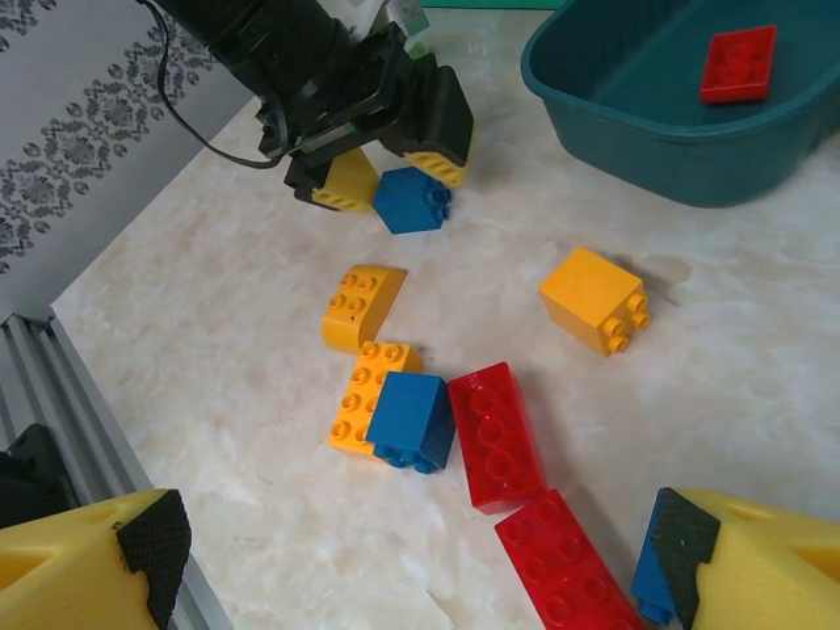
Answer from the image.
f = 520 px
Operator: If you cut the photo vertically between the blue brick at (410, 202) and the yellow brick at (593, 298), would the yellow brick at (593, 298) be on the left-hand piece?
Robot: no
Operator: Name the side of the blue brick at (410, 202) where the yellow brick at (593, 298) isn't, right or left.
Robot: left
